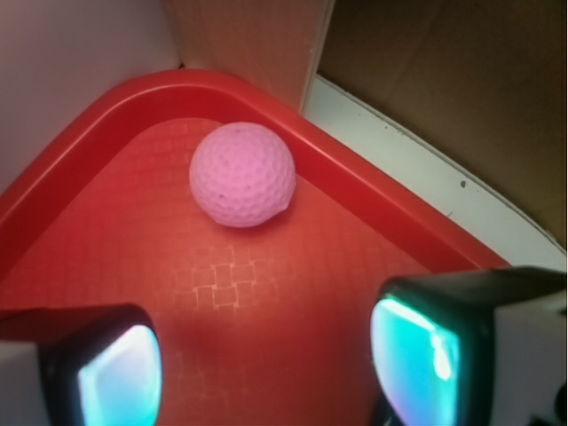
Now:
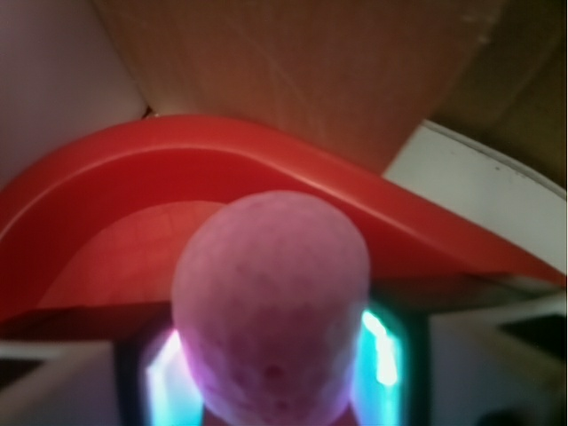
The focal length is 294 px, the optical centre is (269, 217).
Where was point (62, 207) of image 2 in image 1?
[133, 109]
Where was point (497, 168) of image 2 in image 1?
[386, 127]
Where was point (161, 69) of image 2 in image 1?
[193, 43]
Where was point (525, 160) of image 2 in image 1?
[407, 124]
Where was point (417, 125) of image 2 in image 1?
[304, 85]
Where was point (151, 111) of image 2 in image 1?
[183, 65]
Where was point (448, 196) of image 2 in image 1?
[348, 138]
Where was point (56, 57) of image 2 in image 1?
[139, 29]
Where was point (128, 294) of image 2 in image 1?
[161, 160]
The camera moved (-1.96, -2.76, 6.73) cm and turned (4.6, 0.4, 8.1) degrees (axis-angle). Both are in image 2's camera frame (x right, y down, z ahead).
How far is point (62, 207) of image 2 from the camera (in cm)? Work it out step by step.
In image 1: (133, 109)
Lens distortion: too large to triangulate
Depth ≈ 7.0 cm
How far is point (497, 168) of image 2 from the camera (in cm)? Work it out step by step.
In image 1: (386, 127)
Lens distortion: too large to triangulate
Depth ≈ 9.0 cm
